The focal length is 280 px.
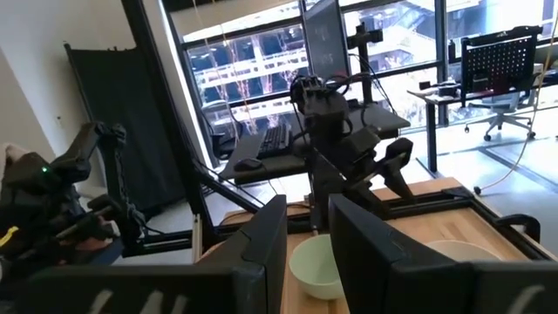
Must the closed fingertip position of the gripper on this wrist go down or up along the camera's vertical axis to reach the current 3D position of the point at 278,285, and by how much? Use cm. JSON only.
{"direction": "down", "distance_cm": 1.8}

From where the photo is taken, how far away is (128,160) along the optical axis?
298.4cm

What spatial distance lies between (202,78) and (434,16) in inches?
117.88

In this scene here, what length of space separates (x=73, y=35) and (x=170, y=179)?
176.0 cm

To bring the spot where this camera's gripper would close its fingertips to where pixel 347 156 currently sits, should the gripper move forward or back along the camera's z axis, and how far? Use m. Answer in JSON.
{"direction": "forward", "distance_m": 0.383}

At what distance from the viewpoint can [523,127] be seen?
3.135 m

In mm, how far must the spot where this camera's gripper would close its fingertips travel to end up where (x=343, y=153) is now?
402

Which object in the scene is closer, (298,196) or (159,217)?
(298,196)

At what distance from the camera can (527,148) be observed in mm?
2834

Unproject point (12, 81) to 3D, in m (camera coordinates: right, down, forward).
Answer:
(-2.161, -0.602, 2.232)

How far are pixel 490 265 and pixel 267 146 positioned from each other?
130.3 cm

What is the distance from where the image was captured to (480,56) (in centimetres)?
200.7

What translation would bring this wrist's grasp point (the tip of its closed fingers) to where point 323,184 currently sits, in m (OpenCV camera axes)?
(0.090, 0.052, 0.631)

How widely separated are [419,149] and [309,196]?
8.902 feet

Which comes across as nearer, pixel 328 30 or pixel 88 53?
pixel 328 30

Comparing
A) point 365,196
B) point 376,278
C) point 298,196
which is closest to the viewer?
point 376,278

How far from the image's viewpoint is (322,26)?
1.216m

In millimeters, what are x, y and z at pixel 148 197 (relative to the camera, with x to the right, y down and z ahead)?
(-1496, 442, 3104)

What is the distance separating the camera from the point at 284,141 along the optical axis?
133.5 centimetres

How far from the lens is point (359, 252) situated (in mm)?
74

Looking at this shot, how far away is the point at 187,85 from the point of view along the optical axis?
364.8 cm

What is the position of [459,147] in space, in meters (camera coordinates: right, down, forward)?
(1.977, -0.107, 3.172)

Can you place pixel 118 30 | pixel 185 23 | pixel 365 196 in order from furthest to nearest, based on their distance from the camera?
pixel 185 23 → pixel 118 30 → pixel 365 196

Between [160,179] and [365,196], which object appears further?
[160,179]

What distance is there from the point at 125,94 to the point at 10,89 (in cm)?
92.8

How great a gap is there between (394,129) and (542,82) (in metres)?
1.875

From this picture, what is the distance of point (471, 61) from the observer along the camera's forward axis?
6.635 ft
